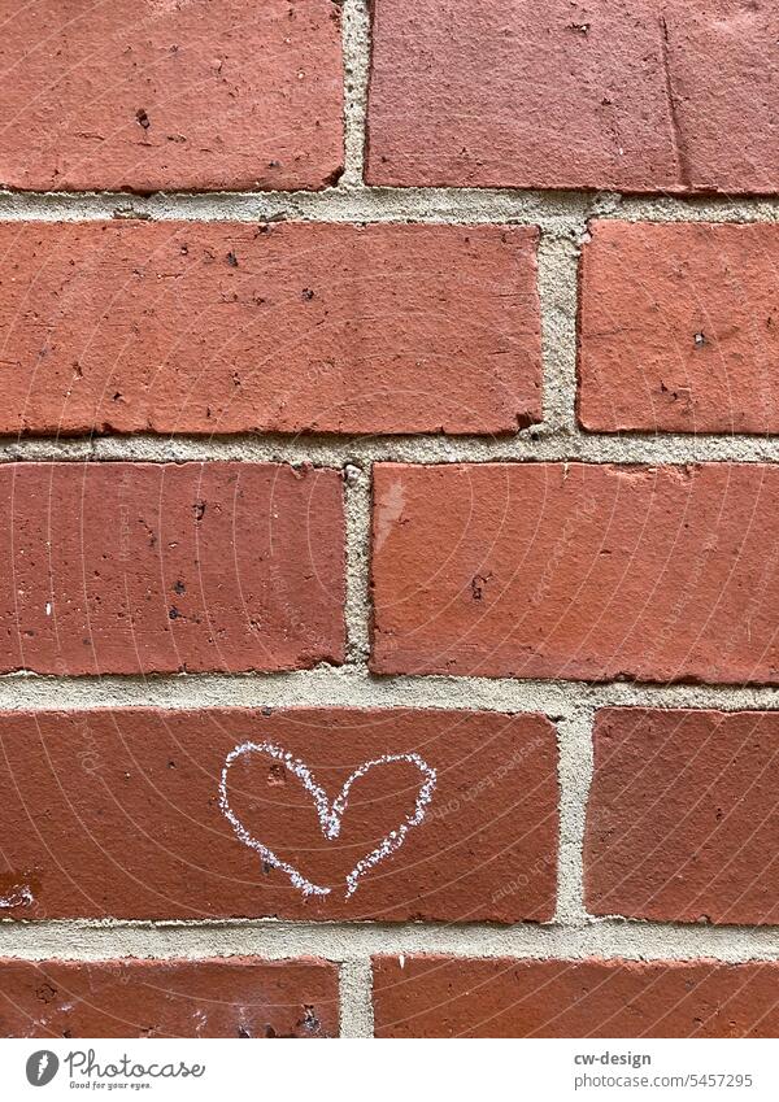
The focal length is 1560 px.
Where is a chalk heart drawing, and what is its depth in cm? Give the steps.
Location: (329, 810)
Opposite edges: (220, 802), (422, 818)
Apparent span = √((422 − 220)² + (818 − 802)²) = 203 px
Actual span ≈ 6.8 cm
Depth = focal length × actual span ÷ apparent span = 1560 × 6.8 ÷ 203 = 52.3 cm
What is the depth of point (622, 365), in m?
0.513
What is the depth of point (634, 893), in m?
0.526
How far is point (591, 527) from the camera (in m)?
0.516
